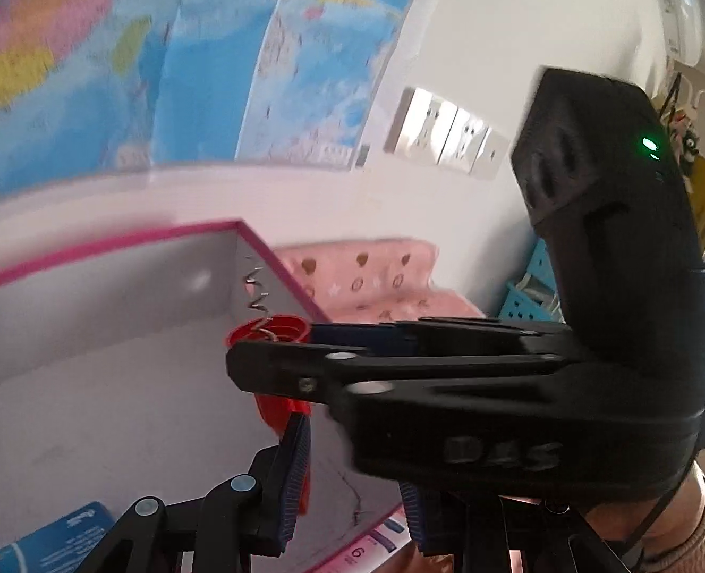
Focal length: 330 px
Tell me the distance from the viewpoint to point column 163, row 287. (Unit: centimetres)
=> 26.1 cm
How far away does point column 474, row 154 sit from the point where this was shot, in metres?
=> 0.449 m
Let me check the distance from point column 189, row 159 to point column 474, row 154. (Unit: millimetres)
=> 392 mm
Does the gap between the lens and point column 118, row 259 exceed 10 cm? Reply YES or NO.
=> YES
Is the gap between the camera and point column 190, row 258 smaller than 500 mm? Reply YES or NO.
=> YES
